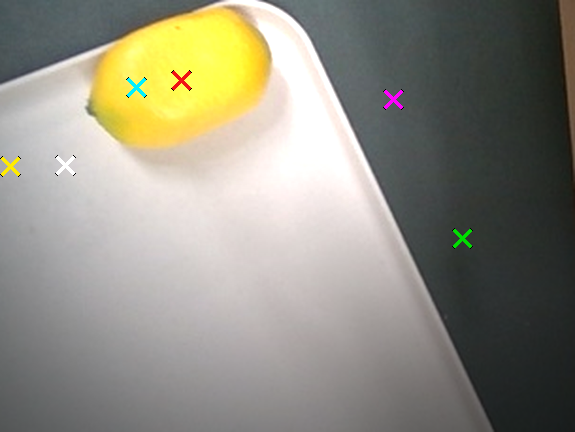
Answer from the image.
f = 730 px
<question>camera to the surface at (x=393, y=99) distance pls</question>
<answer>Approximately 15.1 inches</answer>
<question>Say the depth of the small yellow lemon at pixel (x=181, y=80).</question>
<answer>Approximately 12.8 inches</answer>
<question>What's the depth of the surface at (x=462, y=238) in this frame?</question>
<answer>Approximately 15.1 inches</answer>
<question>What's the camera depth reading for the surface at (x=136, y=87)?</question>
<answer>Approximately 12.8 inches</answer>
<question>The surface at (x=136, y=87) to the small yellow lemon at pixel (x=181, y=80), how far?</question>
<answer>Approximately 0.8 inches</answer>
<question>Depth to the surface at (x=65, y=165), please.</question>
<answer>Approximately 14.2 inches</answer>
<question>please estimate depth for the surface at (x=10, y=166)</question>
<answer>Approximately 14.1 inches</answer>
